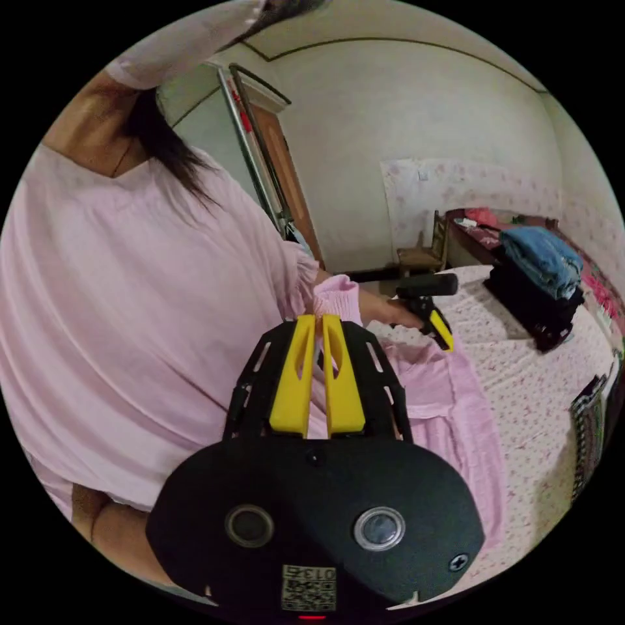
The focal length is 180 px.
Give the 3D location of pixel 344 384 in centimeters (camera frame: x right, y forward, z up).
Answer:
(1.3, 7.3, -2.8)

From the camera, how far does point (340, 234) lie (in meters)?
1.948

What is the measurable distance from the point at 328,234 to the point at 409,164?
3.825ft

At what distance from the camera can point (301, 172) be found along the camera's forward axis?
147.2 cm

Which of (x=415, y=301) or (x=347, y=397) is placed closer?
(x=347, y=397)

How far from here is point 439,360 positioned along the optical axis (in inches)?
18.50

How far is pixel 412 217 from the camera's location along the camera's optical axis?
62.64 inches

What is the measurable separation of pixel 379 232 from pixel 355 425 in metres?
2.144

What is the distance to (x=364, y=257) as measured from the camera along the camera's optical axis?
83.42 inches

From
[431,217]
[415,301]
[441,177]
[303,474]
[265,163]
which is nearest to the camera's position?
[303,474]

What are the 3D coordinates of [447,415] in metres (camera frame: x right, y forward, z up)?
(0.326, 0.335, -0.240)

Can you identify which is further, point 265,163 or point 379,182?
point 379,182

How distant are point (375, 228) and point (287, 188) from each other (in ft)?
3.424

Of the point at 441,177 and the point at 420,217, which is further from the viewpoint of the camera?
the point at 420,217

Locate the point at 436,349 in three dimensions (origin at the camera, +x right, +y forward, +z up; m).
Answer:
(0.389, 0.498, -0.104)

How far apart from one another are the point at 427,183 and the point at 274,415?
2141mm

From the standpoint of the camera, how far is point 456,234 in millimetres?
1131

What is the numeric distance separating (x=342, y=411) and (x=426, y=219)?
2.167 m

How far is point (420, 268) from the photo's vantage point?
5.230 ft

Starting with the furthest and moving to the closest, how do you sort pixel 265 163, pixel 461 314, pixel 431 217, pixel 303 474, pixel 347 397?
pixel 431 217
pixel 265 163
pixel 461 314
pixel 347 397
pixel 303 474

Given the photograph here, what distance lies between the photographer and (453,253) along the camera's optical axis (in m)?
1.268

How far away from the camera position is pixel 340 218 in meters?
1.806

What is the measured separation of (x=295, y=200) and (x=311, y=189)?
0.315m
